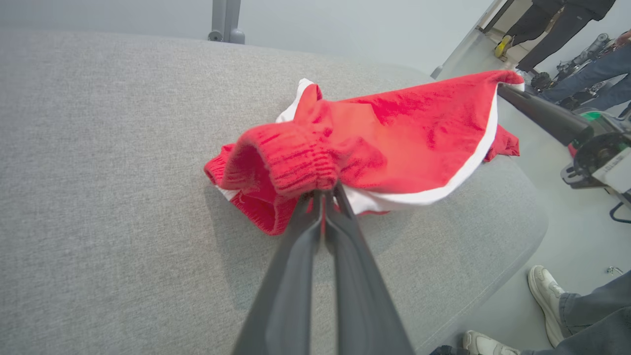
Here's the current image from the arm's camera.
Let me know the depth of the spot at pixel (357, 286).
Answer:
6.2 cm
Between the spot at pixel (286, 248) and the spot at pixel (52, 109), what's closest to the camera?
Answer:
The spot at pixel (286, 248)
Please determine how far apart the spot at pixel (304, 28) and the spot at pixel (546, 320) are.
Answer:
134.5 cm
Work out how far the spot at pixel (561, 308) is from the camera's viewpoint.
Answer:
80.6 cm
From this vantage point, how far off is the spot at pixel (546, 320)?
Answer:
83.9 cm
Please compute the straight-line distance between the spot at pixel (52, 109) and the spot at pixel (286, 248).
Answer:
28.5 cm
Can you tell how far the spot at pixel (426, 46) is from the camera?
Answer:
98.6 cm
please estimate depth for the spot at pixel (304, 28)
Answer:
73.0 cm
